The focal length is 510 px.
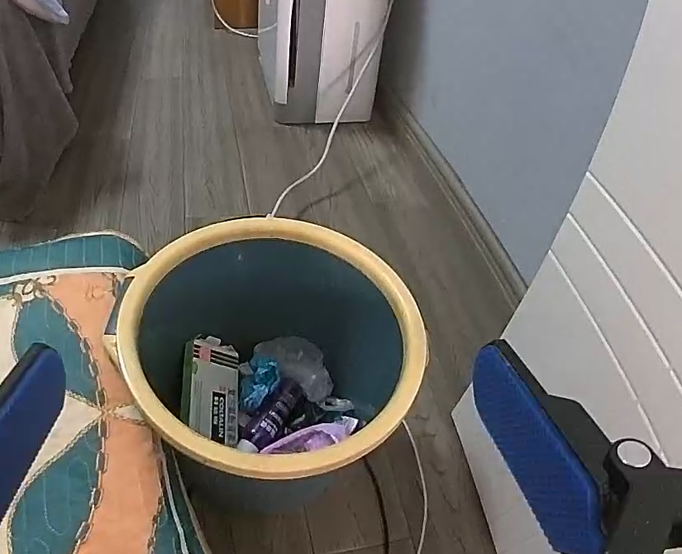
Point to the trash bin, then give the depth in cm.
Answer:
[275,250], 51.2 cm

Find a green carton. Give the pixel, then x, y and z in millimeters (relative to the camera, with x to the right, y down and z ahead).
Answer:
(209,385), at (-138, 120, 528)

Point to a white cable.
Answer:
(321, 161)

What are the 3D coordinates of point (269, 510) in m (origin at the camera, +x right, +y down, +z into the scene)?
(-0.072, 0.270, 0.537)

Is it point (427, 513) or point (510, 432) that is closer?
point (510, 432)

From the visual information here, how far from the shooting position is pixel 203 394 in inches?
20.43

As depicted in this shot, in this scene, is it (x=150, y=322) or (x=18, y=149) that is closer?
(x=150, y=322)

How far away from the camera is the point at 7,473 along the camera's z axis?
77 mm

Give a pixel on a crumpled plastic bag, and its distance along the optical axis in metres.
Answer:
(295, 360), 0.575 metres

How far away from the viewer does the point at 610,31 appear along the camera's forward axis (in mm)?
497

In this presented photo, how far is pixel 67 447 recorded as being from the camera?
0.338m

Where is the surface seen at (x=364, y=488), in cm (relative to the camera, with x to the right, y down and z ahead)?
(3.5, 26.4, 59.8)

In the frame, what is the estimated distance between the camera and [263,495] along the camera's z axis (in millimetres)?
468

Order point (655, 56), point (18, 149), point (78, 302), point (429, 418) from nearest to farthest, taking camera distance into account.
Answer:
point (655, 56) < point (78, 302) < point (429, 418) < point (18, 149)

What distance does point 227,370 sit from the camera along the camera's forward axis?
21.78 inches

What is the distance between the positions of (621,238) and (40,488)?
1.572ft

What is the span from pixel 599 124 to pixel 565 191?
11.5 centimetres

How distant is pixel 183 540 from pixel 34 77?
83.4cm

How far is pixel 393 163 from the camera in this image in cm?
108.7

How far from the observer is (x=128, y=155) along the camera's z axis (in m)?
0.990

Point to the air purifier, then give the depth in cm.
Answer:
[328,0], 94.0 cm

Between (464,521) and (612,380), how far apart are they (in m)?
0.307
